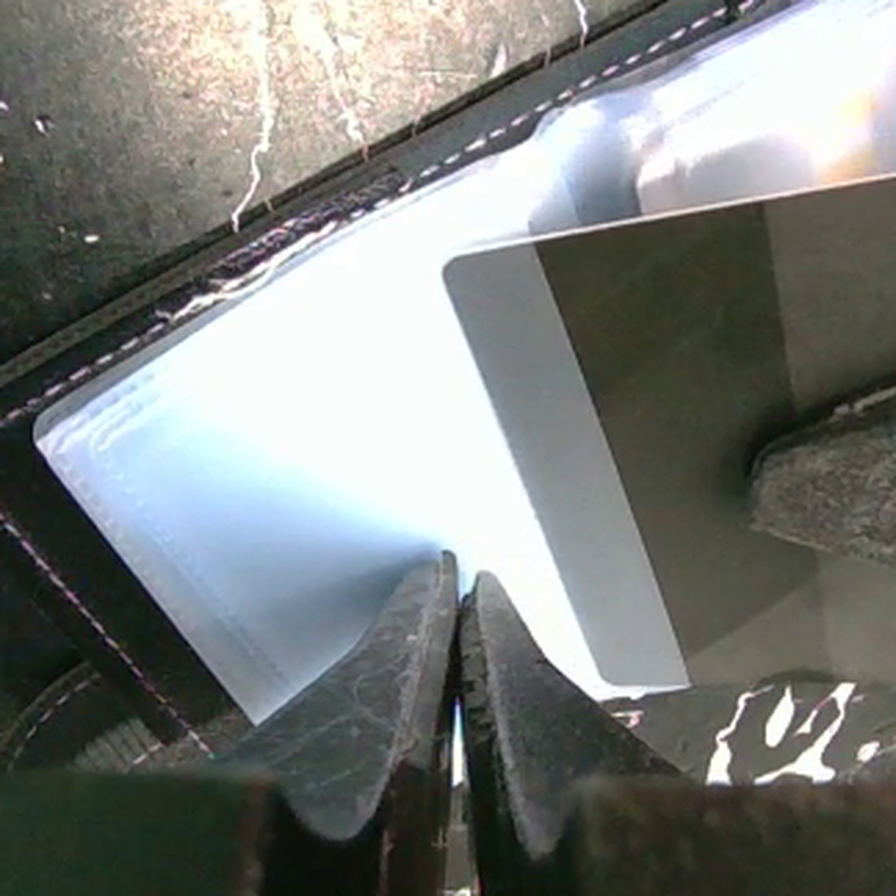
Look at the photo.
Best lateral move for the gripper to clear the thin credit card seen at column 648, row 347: left.
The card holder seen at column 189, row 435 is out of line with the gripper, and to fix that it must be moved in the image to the right.
